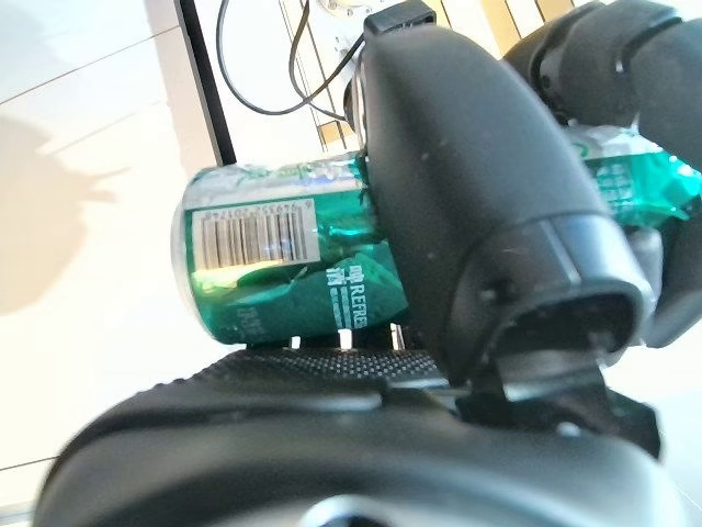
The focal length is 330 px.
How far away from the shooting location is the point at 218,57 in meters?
0.34

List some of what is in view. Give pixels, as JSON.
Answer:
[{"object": "can", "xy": [275, 265]}]

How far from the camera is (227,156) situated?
1.124 ft

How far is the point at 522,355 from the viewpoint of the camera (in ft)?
0.18
